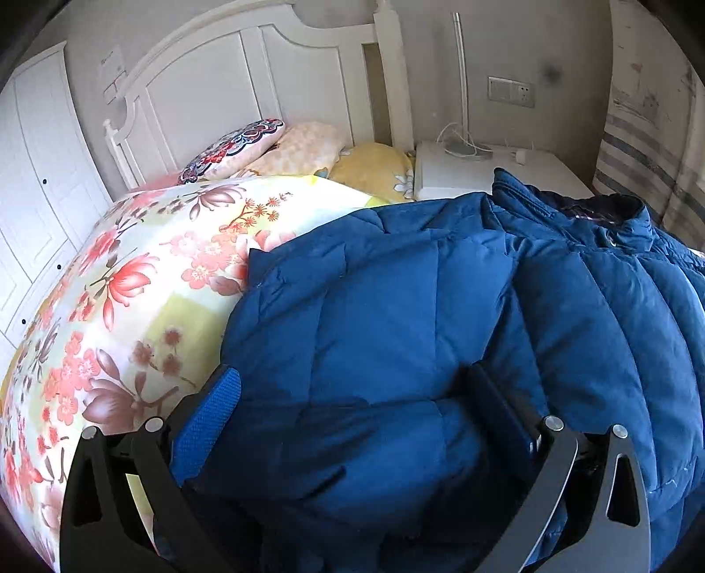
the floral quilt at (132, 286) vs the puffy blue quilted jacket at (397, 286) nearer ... The puffy blue quilted jacket.
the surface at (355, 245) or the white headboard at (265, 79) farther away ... The white headboard at (265, 79).
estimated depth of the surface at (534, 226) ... 17.0 cm.
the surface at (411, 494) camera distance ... 6.7 cm.
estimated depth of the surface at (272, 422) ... 9.0 cm.
